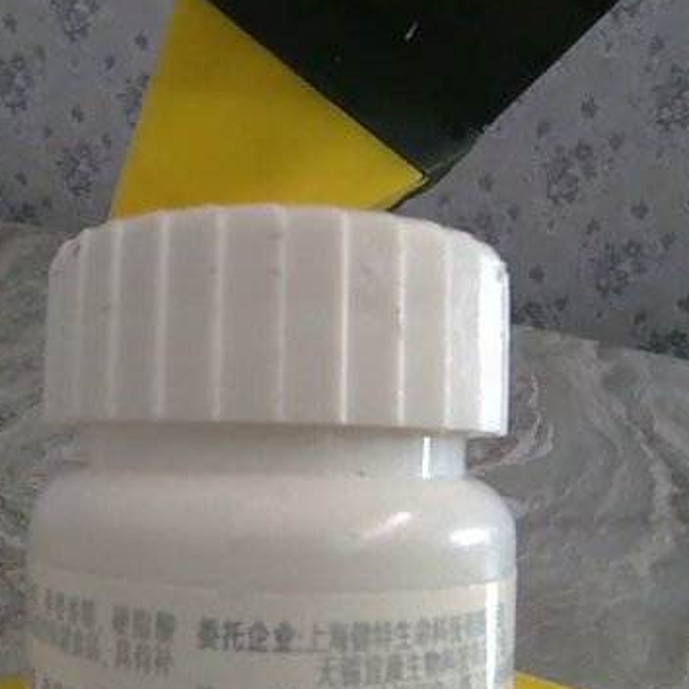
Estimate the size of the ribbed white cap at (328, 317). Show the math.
Real size: about 3.7 cm
Endpoints: (50, 309), (507, 323)
Apparent size = sqrt((507 - 50)^2 + (323 - 309)^2) = 457 px
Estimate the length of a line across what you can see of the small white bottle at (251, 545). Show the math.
Real size: about 3.8 cm
Endpoints: (32, 545), (512, 545)
Apparent size = 512 - 32 = 480 px
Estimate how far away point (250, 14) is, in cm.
14.2
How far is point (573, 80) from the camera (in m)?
0.543
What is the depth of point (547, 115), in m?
0.559
